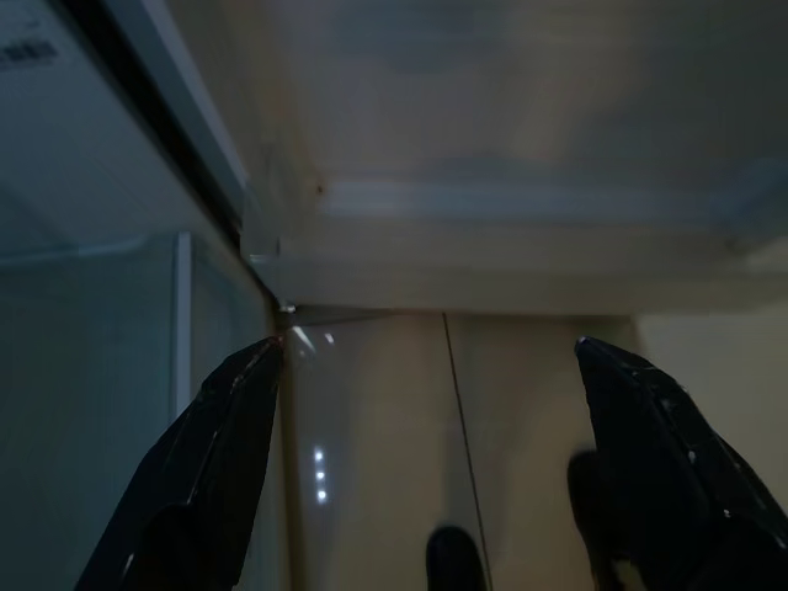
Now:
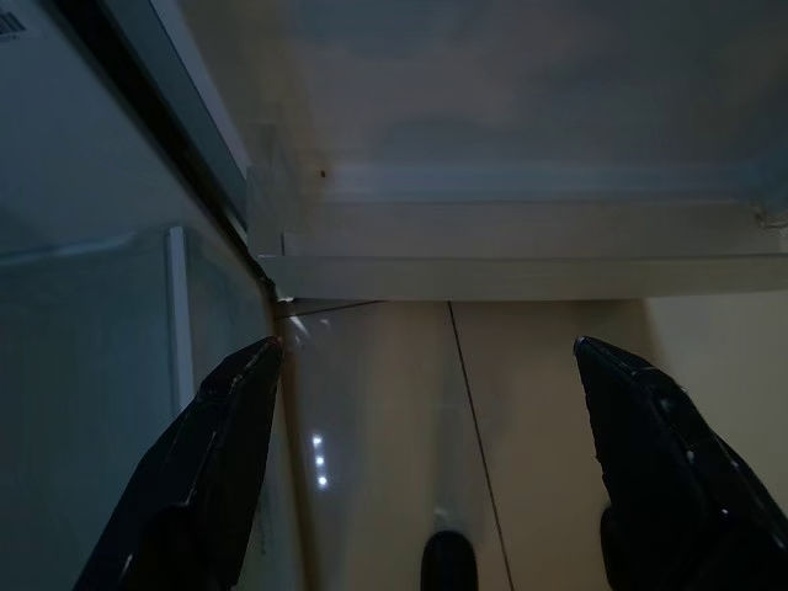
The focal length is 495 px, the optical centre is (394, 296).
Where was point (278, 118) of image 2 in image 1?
[278, 136]
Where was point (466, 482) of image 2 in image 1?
[457, 497]
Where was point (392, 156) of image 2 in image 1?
[384, 174]
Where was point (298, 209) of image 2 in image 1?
[295, 220]
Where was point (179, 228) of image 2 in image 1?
[186, 235]
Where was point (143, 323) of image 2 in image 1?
[148, 321]
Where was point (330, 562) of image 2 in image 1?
[320, 571]
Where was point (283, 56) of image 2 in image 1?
[282, 79]
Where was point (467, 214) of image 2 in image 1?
[453, 230]
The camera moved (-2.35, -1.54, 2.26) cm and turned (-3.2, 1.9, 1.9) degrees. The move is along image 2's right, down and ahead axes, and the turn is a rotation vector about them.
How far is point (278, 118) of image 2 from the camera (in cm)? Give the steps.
Same point in image 1: (278, 136)
Lens distortion: small
Without the rotation = (278, 136) rotated by (3.2, -1.9, -1.9) degrees = (252, 108)
Parallax in x = 252 - 278 = -26 px
Pixels from centre = 252 - 394 = -142 px
Depth = (focal length * move right - pixels from centre * move ahead) / parallax = (495 * (-2.35) - (-142) * 2.26) / (-26) = (-1163.25 - (-320.92)) / (-26) = -842.33 / (-26) = 32.4 cm
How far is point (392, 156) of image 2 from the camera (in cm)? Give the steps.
Same point in image 1: (384, 174)
Lens distortion: small
Without the rotation = (384, 174) rotated by (3.2, -1.9, -1.9) degrees = (363, 145)
Parallax in x = 363 - 392 = -29 px
Pixels from centre = 363 - 394 = -31 px
Depth = (focal length * move right - pixels from centre * move ahead) / parallax = (495 * (-2.35) - (-31) * 2.26) / (-29) = (-1163.25 - (-70.06)) / (-29) = -1093.19 / (-29) = 37.7 cm
